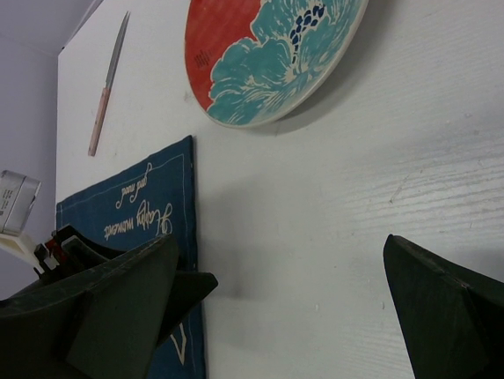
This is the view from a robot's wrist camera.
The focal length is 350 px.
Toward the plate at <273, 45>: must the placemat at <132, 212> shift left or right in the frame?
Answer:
Right.
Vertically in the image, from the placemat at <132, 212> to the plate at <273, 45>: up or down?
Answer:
Up.
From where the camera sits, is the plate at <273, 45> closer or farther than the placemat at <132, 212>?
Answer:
Closer.
